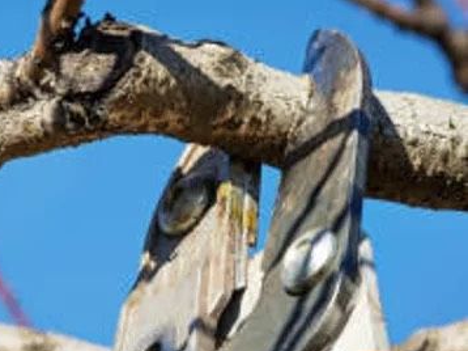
The estimate for the length of the knot on branch at <97, 56> is 2.9 centimetres.
Relative to the camera, the knot on branch at <97, 56> sits at a depth of 77.4 centimetres.
